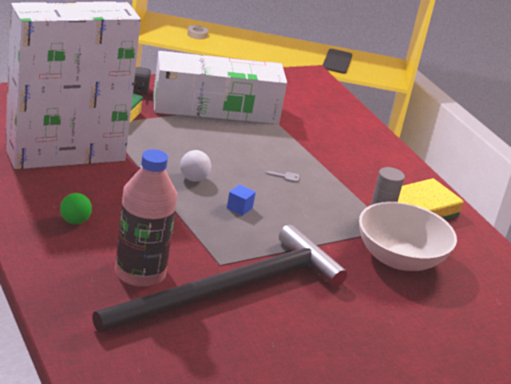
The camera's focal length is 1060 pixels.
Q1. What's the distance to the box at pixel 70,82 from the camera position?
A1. 1.43 m

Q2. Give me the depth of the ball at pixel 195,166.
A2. 1.49 m

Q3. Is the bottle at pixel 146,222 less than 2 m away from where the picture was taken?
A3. Yep

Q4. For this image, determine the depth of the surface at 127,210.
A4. 1.25 m

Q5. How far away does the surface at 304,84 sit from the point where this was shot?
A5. 1.86 m

